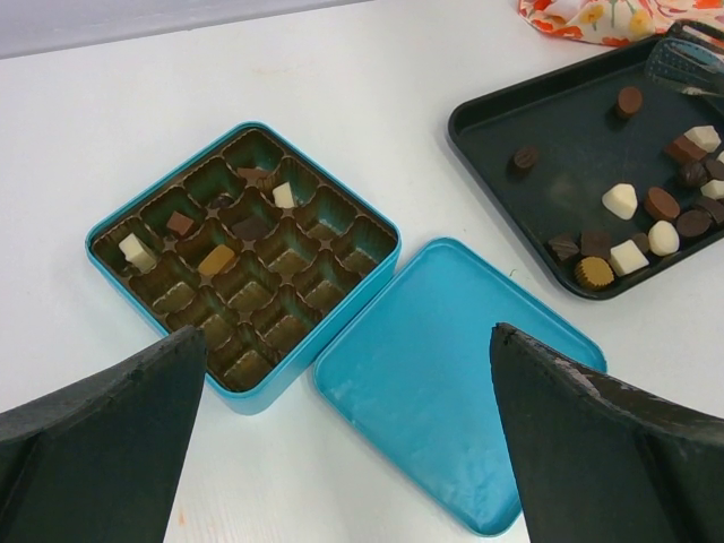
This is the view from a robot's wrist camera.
Depth of point (629, 42) minus depth of point (580, 201)?
Close to 9.5 centimetres.
Point (263, 234) and point (181, 337): which is further from the camera?
Point (263, 234), by depth.
hey which is further back, point (718, 50) or point (371, 39)
point (371, 39)
Estimate, in the real 3D scene, the distance from point (293, 420) to point (371, 39).
The distance is about 43.9 centimetres.
